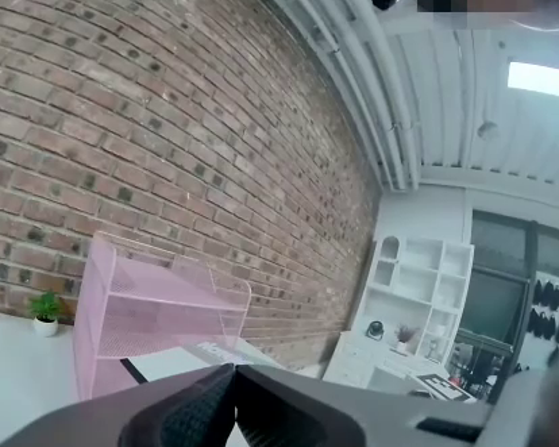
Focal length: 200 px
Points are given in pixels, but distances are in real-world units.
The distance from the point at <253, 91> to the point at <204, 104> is 10.7 inches.
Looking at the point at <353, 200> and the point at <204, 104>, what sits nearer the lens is the point at <204, 104>.
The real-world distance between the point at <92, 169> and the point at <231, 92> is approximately 22.7 inches.
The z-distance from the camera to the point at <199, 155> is 25.5 inches.
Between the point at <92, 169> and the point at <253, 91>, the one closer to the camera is the point at <92, 169>.
